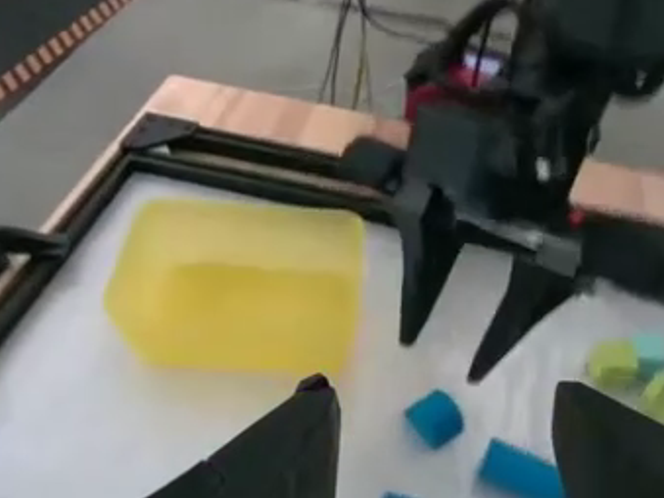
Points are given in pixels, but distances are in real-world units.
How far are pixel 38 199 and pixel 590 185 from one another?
5.262ft

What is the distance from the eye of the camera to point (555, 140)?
0.283m

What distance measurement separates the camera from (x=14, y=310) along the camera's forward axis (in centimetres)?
53.1

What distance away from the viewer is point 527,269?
0.962ft

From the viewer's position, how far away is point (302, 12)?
2.660 metres

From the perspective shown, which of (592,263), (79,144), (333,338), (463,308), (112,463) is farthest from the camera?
(79,144)

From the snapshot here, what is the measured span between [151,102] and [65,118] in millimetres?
1520

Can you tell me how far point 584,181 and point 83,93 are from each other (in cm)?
192.4

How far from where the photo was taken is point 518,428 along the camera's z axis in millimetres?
468

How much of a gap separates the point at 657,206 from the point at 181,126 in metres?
0.511

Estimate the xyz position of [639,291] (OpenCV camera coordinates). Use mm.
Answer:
(133, 18, 262)

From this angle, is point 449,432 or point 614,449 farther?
point 449,432

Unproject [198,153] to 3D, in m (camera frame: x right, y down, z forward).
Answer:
(-0.136, -0.097, 0.681)

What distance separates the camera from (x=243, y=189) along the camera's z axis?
0.645 m

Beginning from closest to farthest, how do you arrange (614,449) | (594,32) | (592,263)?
(614,449) → (594,32) → (592,263)

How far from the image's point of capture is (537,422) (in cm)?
47.2

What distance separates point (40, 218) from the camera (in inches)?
70.77

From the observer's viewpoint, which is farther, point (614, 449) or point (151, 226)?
point (151, 226)

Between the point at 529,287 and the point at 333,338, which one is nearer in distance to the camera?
the point at 529,287

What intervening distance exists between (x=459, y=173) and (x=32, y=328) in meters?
0.402

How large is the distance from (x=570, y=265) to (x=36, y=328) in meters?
0.427

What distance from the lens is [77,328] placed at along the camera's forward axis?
0.527 metres

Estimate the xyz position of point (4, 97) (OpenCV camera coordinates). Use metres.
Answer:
(-1.043, -0.482, 2.172)
